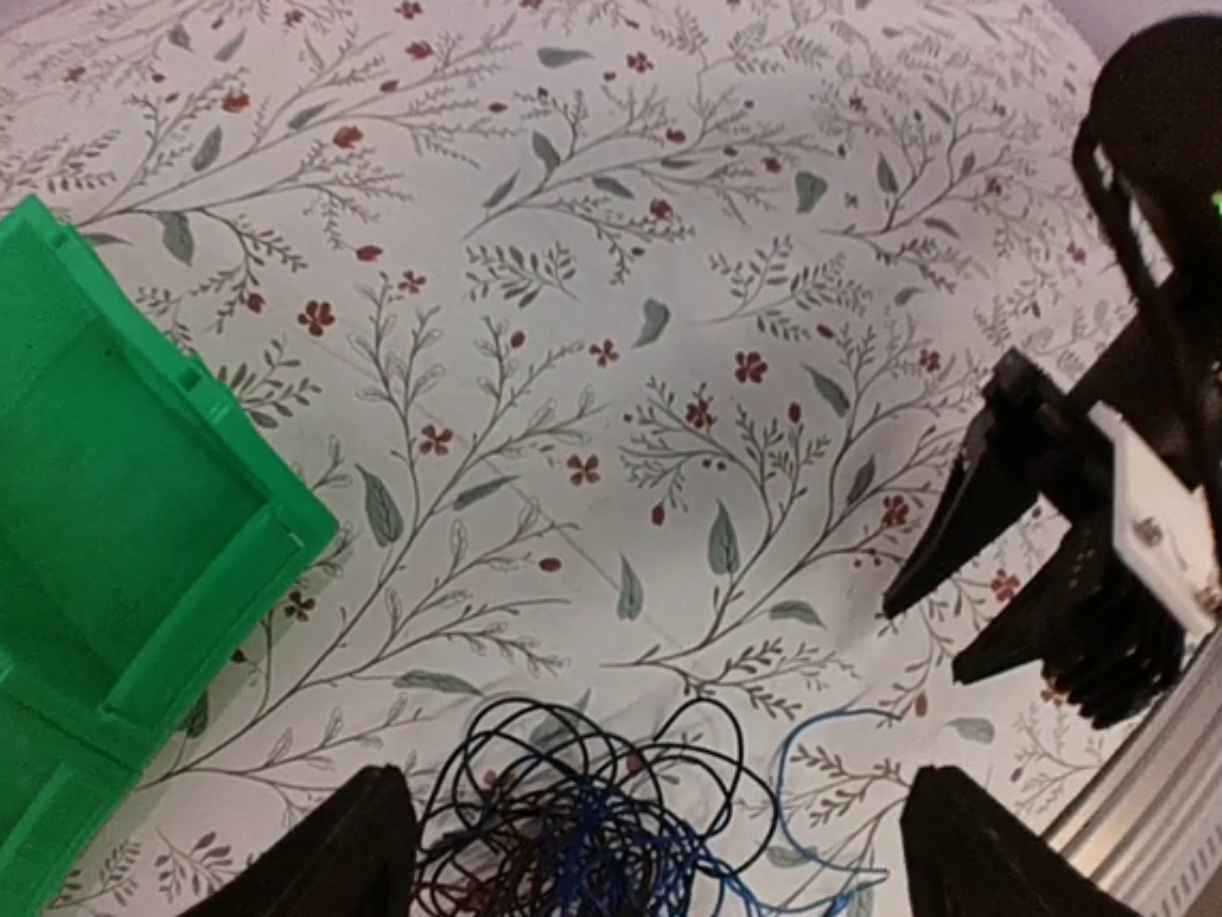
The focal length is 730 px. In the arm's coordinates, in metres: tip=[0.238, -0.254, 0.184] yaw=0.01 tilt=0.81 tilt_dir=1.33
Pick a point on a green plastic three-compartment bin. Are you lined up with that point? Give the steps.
Green plastic three-compartment bin: pixel (148, 526)
Spot straight below the gripper: (536, 729)
Gap right in the picture ≈ -0.164 m
Gap up in the picture ≈ 0.066 m
Picture right, in the arm's axes = (cos(yaw), sin(yaw)) = (cos(0.01), sin(0.01)) = (1.000, 0.010)
Picture up, in the arm's axes = (-sin(yaw), cos(yaw)) = (-0.010, 1.000)
Move = gap right × picture right + gap up × picture up = -0.164 × (1.000, 0.010) + 0.066 × (-0.010, 1.000) = (-0.165, 0.064) m
Target = tip + move = (0.238, -0.254) + (-0.165, 0.064) = (0.073, -0.190) m
Length of the move = √((-0.165)² + 0.064²) = 0.177 m
Lined up (within 0.02 m)? 0.177 ≥ 0.02, so no
